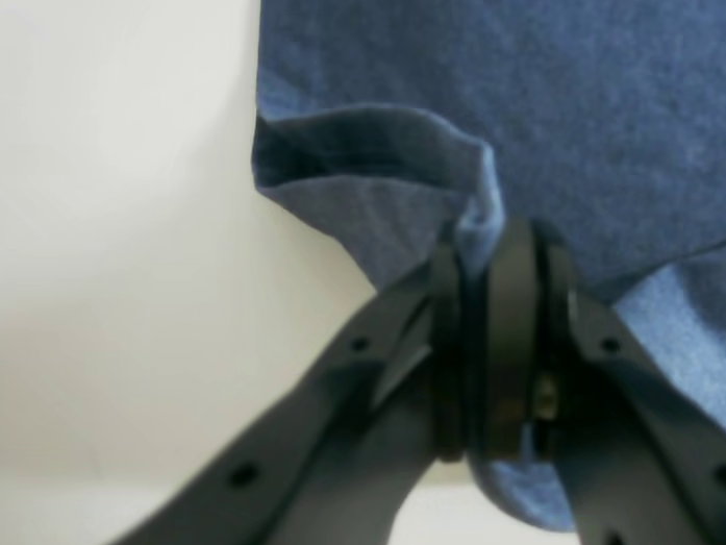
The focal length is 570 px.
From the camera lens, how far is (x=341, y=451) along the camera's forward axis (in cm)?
7.1

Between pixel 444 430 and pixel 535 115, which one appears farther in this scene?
pixel 535 115

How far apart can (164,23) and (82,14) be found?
0.113 feet

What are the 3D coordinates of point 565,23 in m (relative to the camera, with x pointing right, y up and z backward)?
(0.075, 0.094, -0.203)

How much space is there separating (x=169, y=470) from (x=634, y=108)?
22.8 cm

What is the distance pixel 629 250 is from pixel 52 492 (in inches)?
9.62

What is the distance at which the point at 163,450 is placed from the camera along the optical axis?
24.4cm

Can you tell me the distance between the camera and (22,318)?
0.858ft

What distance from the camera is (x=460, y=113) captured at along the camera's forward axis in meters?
0.21

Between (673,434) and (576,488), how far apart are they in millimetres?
31

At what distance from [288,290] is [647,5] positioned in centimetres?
17.5

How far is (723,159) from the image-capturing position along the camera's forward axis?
7.38 inches

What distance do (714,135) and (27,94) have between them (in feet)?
0.89

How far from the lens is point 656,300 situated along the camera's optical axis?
176 mm

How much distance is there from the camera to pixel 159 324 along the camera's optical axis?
0.25 m

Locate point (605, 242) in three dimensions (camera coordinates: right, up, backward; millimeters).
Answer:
(86, 11, -190)

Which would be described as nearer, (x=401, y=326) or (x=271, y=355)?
(x=401, y=326)

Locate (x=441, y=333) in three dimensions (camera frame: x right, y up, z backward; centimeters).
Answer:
(1.3, -1.0, -9.3)

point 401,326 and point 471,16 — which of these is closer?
point 401,326

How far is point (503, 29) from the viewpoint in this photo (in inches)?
8.15

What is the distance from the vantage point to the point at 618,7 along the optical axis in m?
0.20
